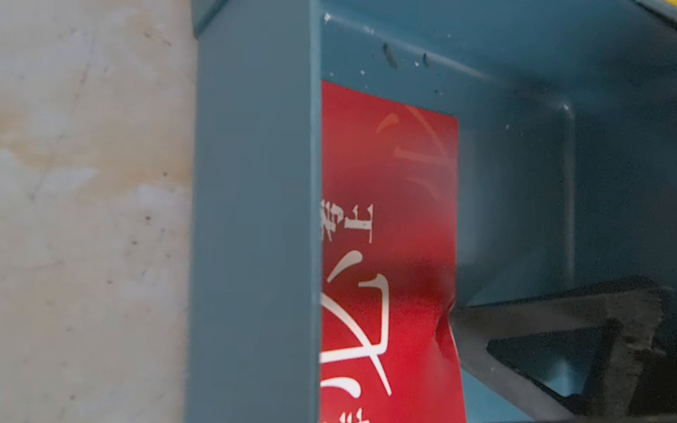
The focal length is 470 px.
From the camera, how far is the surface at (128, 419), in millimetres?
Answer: 112 millimetres
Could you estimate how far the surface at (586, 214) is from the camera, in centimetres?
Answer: 19.6 centimetres
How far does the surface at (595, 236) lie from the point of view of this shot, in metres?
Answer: 0.193 metres
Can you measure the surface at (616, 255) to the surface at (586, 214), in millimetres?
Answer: 19 millimetres
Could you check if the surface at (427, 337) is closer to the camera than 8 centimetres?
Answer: no
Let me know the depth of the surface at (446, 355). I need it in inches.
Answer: 6.2 inches
